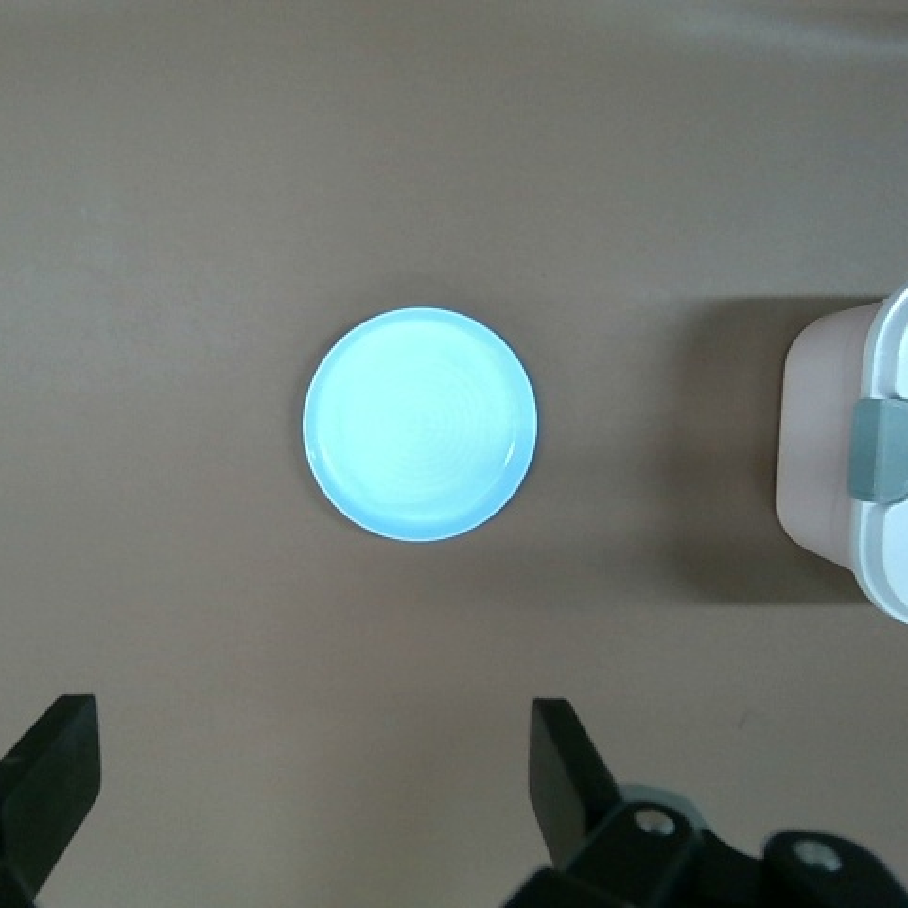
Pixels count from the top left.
Moving straight along its axis, the tool tip reaches the level of the blue plate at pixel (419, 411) after 438 mm.
Seen from the wrist camera, the blue plate sits off the gripper axis vertically, at 65 mm up.
The TCP must translate sideways to align with the blue plate, by 57 mm right.
